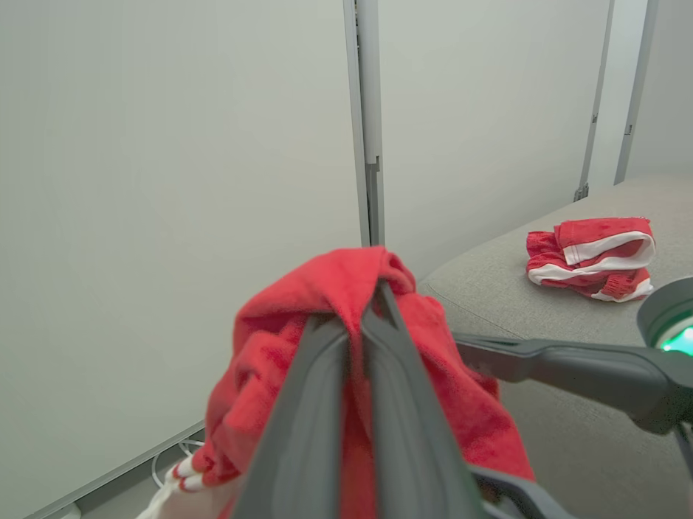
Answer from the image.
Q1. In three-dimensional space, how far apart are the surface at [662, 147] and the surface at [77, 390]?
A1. 1.650 metres

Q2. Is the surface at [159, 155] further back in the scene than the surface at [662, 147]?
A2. Nope

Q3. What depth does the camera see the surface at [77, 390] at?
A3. 0.583 metres

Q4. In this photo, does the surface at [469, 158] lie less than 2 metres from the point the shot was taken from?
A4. Yep

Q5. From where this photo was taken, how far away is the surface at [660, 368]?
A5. 0.104 metres

